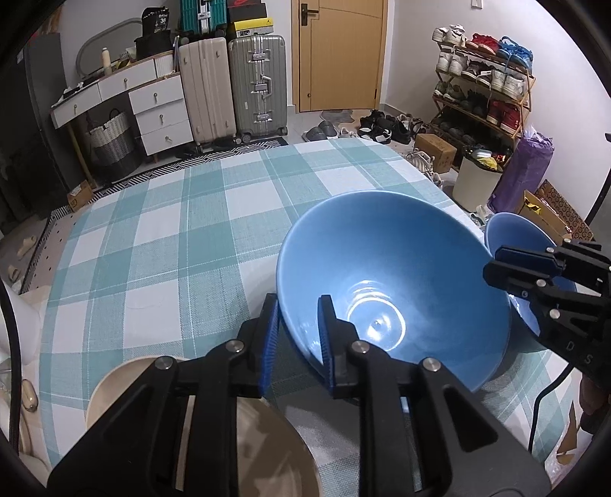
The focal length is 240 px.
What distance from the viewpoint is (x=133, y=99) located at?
116.6 centimetres

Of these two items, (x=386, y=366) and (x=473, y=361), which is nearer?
(x=386, y=366)

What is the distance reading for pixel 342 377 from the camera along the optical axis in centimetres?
6.9

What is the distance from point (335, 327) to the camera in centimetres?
9.4

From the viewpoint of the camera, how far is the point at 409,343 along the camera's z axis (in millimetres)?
185

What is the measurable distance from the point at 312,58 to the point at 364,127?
3.284 ft

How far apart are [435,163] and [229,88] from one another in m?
1.76

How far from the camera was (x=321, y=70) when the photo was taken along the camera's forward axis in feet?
7.00

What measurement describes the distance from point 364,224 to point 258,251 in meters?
0.19

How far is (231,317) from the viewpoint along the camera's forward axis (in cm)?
27.7

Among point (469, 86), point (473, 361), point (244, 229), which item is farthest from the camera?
point (469, 86)

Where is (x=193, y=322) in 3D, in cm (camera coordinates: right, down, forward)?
(-13.7, 10.5, 26.8)

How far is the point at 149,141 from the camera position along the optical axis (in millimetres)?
1504

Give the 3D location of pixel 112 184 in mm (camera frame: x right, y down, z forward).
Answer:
(-1594, -476, 1481)

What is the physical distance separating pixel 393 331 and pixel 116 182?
217.8 cm

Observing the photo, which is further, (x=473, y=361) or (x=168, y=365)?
(x=473, y=361)

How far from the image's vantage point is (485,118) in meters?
1.26

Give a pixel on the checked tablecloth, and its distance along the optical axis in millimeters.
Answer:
[152, 244], 350 millimeters
